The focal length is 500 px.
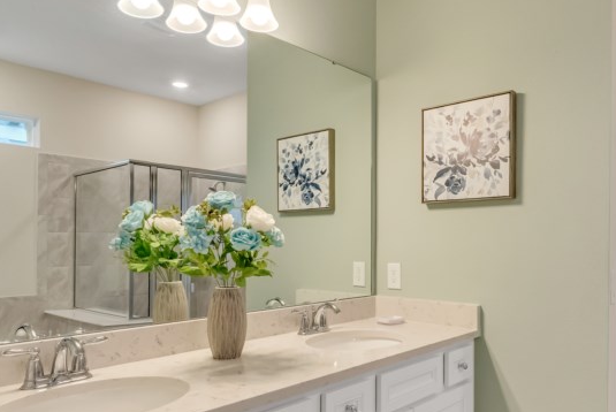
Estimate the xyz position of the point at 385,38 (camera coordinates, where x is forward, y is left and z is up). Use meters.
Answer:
(2.38, -0.38, 0.78)

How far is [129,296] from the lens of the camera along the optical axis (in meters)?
1.54

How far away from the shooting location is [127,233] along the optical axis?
60.2 inches

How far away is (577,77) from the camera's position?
5.62ft

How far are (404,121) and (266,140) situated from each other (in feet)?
2.17

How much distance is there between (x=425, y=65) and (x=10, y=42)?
4.90 feet

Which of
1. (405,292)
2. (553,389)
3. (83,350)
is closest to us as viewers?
(83,350)

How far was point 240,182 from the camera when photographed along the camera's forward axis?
6.14ft

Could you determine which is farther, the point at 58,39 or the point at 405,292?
the point at 405,292

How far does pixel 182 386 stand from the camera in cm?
130

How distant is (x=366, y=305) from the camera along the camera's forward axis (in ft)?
7.34

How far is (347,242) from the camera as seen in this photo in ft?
7.32

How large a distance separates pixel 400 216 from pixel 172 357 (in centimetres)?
114

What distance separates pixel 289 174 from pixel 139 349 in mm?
885

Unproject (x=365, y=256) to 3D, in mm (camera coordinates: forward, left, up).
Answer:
(2289, -281, -237)

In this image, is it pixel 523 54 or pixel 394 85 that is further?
pixel 394 85

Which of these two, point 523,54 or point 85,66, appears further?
point 523,54

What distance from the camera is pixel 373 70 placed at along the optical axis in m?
2.41

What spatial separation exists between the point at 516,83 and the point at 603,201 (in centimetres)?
58

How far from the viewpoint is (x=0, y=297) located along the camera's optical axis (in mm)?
1367

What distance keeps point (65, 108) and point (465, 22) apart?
1.52 m

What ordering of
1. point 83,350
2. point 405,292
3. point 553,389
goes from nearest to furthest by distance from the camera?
point 83,350, point 553,389, point 405,292

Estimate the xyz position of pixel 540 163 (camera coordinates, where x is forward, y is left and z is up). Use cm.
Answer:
(179, -88, 16)
